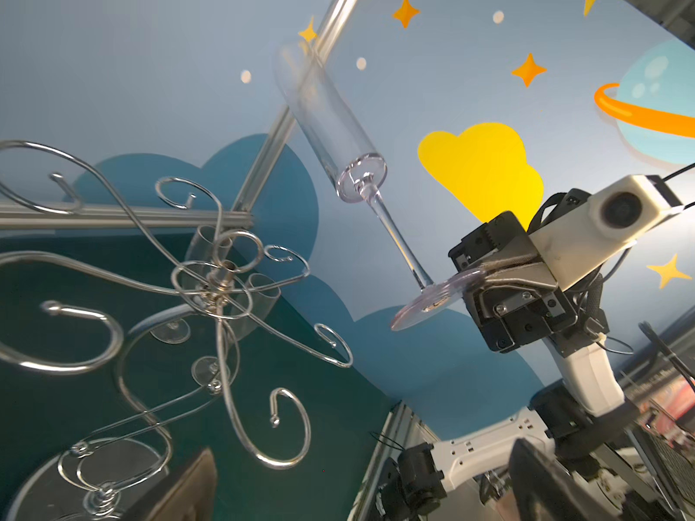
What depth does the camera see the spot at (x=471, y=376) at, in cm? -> 75.1 centimeters
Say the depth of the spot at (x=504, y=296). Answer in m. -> 0.200 meters
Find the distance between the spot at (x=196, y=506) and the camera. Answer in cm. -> 7.1 centimeters
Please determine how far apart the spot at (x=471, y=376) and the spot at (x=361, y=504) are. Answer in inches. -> 16.4 inches
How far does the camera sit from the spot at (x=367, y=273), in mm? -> 826 millimeters
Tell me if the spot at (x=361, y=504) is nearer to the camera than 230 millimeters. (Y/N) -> N
